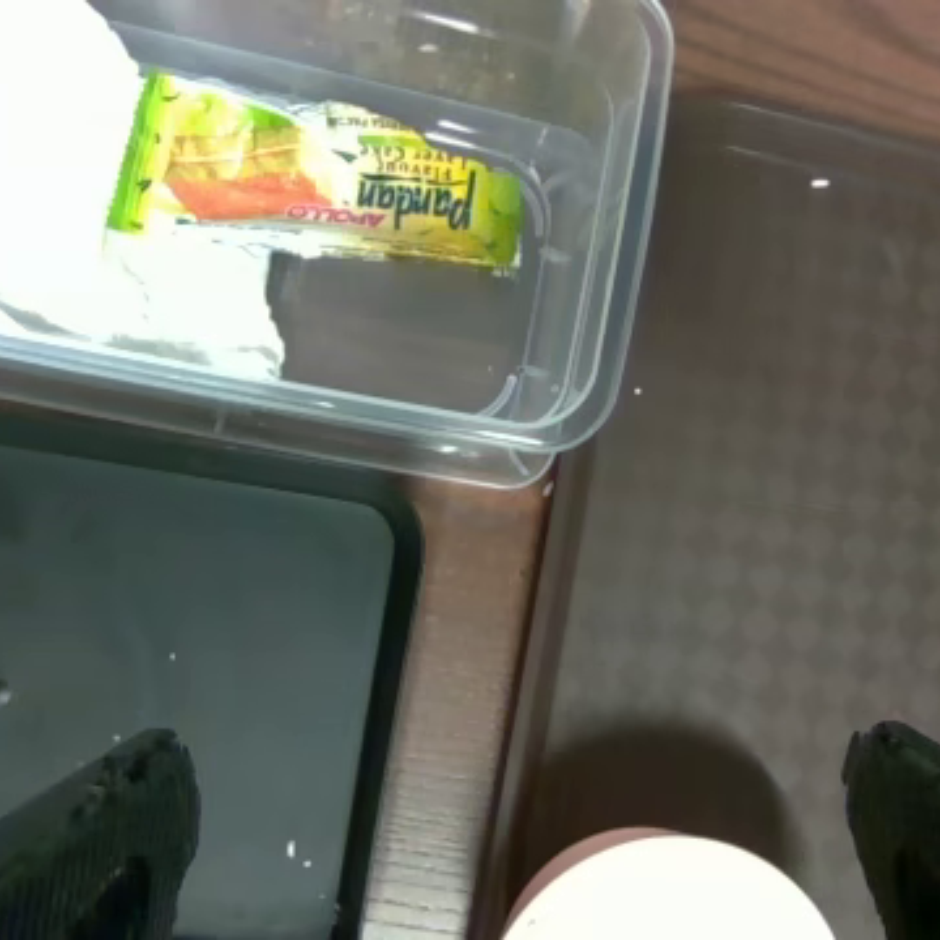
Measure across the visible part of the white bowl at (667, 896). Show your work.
Actual size ≈ 8.3 cm
Edges: (528, 883), (795, 883)
Apparent size = 795 - 528 = 267 px
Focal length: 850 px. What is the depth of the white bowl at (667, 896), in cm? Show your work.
Distance = focal length · actual size / apparent size = 850 · 8.3 / 267 = 26.4 cm
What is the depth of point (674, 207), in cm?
33.5
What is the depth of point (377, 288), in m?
0.315
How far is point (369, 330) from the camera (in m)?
0.313
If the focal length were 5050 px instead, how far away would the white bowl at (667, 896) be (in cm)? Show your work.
Distance = focal length · actual size / apparent size = 5050 · 8.3 / 267 = 157.0 cm
